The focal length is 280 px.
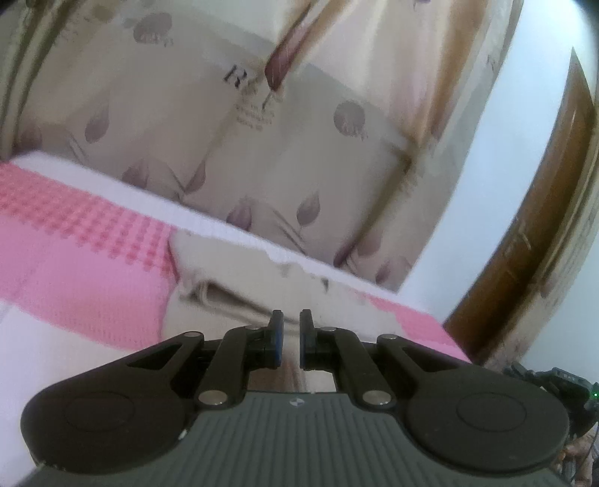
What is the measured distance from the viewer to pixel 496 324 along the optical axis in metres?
1.143

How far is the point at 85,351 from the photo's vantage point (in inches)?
7.08

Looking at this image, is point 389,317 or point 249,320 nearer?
point 249,320

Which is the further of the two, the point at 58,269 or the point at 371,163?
the point at 371,163

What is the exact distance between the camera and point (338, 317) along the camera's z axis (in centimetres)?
46.1

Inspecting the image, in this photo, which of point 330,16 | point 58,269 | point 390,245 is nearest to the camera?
point 58,269

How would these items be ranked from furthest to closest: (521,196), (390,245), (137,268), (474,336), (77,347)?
(474,336) → (521,196) → (390,245) → (137,268) → (77,347)

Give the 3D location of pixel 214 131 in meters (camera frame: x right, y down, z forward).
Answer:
(-0.158, -0.226, 0.492)

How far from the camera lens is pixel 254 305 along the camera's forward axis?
350mm

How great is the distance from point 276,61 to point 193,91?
0.169 m

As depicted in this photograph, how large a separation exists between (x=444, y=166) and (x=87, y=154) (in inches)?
33.96

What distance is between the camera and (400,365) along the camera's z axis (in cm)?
7.3

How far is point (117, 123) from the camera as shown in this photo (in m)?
0.430

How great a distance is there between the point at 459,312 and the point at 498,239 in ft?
1.131

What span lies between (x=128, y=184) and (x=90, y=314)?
0.367 meters

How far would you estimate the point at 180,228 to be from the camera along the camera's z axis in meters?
0.468

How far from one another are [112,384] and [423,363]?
9.0cm

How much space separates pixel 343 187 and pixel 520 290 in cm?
122.8

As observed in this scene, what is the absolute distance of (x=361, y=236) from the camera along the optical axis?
707 mm

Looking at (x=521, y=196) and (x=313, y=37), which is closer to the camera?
(x=313, y=37)

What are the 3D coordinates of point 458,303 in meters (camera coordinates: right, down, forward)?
(0.669, 0.226, 0.995)

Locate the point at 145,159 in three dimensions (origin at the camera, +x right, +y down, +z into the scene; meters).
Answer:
(-0.302, -0.180, 0.484)

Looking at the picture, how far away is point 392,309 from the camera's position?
68.9 centimetres
